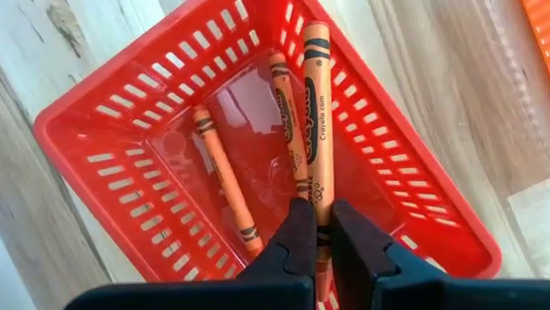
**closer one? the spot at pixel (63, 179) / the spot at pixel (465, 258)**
The spot at pixel (465, 258).

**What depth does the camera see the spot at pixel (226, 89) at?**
17.4 centimeters.

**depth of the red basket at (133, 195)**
14.1 centimeters.

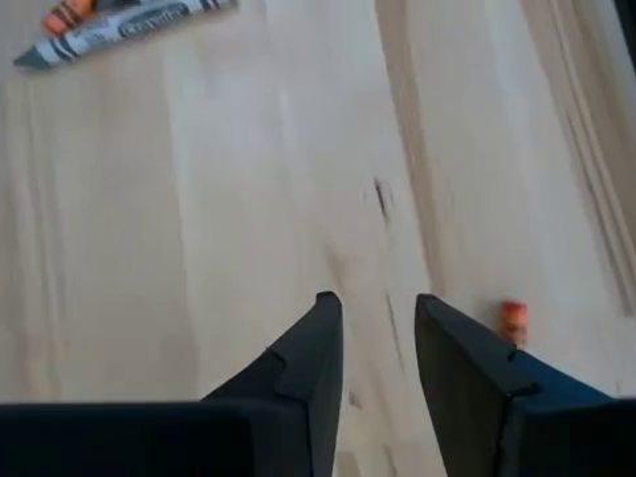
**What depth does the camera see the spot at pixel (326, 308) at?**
9.5 centimeters.

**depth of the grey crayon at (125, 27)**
17.3 centimeters.

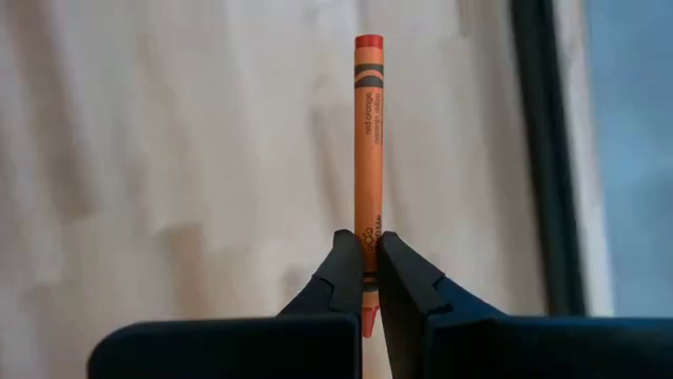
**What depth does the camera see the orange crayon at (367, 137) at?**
9.9 centimeters.

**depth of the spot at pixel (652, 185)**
22.0 centimeters.

